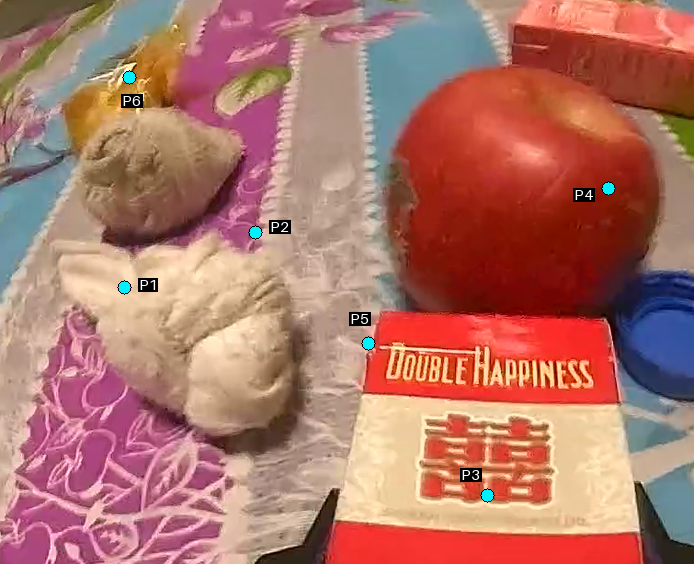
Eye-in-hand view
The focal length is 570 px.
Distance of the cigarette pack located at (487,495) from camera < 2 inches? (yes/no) No.
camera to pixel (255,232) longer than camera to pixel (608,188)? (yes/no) Yes.
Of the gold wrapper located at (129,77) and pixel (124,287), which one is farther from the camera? gold wrapper located at (129,77)
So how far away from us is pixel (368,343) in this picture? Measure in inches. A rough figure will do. 6
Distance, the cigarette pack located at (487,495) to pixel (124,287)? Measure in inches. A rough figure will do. 5
